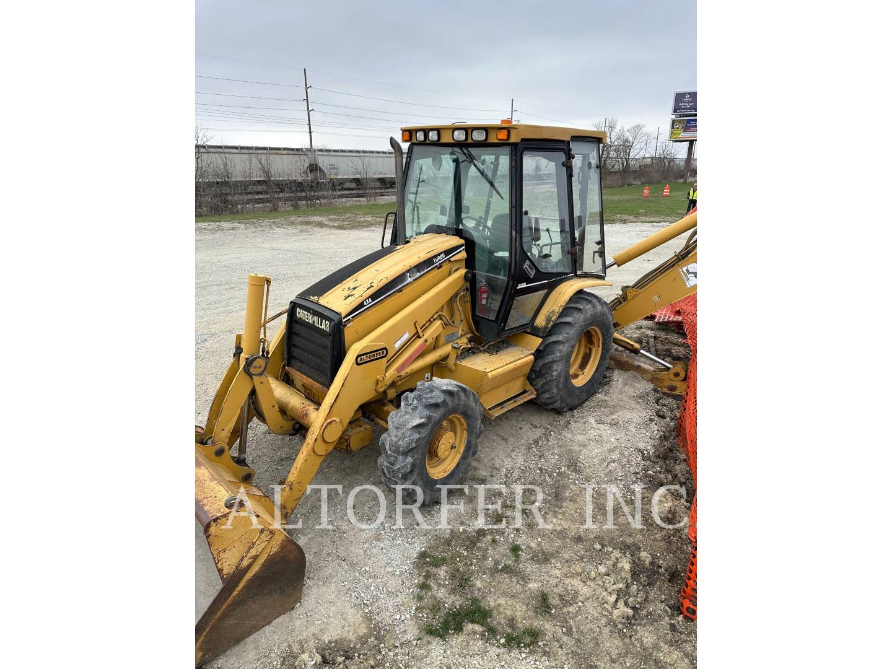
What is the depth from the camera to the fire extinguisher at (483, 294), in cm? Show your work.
Edges: (482, 276), (482, 317)
Actual span parallel to the image plane: about 32.2 cm
Span in pixels = 317 - 276 = 41 px
Focal length: about 560 px
Depth = focal length * actual span / span in pixels = 560 * 32.2 / 41 = 439.8 cm
